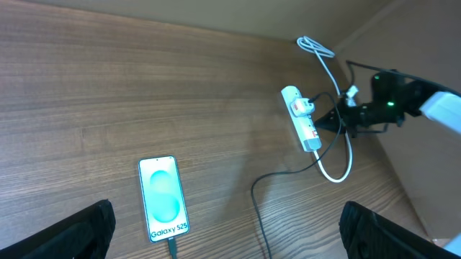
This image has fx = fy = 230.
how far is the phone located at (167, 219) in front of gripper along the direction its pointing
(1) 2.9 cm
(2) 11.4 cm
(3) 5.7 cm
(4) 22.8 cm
4
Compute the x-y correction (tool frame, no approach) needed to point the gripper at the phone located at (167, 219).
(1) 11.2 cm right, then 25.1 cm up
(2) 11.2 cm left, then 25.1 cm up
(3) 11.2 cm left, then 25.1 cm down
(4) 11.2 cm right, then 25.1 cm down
3
